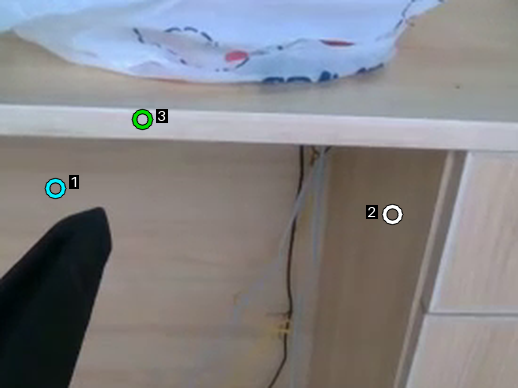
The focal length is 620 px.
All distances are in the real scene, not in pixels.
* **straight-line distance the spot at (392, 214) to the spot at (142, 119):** 9.8in
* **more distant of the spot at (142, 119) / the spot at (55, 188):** the spot at (55, 188)
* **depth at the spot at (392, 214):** 20.7in
